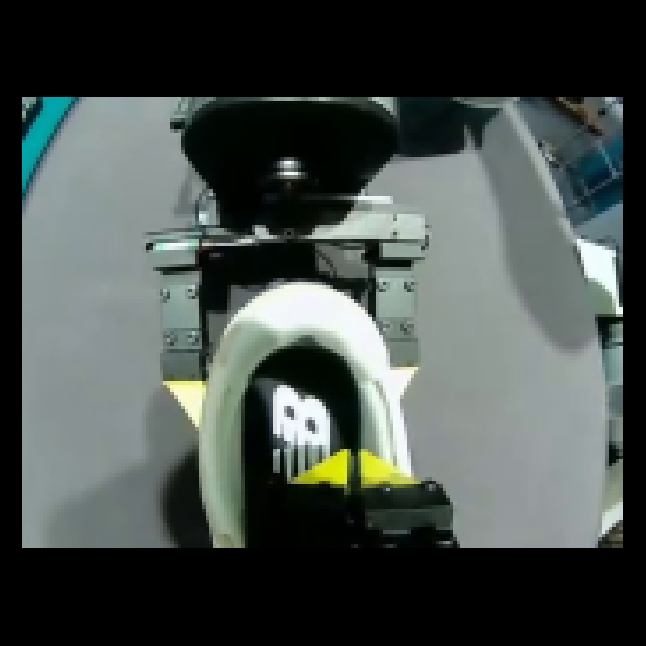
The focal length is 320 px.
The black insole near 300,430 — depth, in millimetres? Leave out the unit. 147
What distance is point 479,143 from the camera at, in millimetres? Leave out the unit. 278
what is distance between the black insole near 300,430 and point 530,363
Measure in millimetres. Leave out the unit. 202
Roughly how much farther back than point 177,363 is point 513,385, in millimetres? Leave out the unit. 84
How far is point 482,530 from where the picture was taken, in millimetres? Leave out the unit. 182
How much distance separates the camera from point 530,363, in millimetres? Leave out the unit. 223
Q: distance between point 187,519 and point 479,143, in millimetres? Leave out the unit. 433
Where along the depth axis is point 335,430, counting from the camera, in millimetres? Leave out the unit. 148
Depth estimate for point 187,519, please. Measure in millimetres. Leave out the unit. 158
